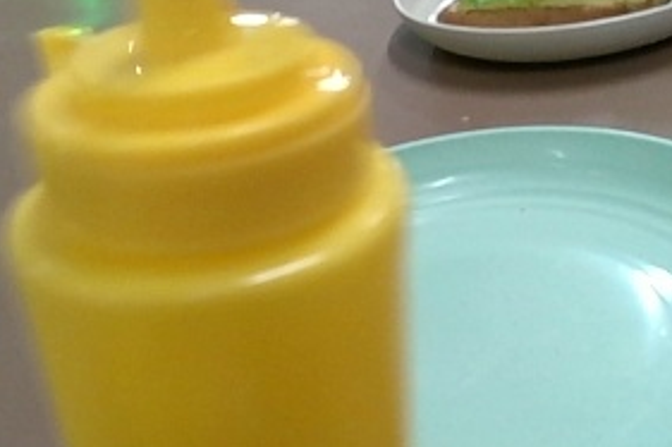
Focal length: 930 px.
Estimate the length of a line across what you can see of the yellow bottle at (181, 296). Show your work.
Physical size ≈ 4.3 cm
Edge pixels: (27, 304), (400, 287)
Size in pixels = √((400 - 27)² + (304 - 287)²) = 373 px
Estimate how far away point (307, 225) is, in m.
0.100
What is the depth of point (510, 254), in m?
0.321
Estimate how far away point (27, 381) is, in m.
0.326
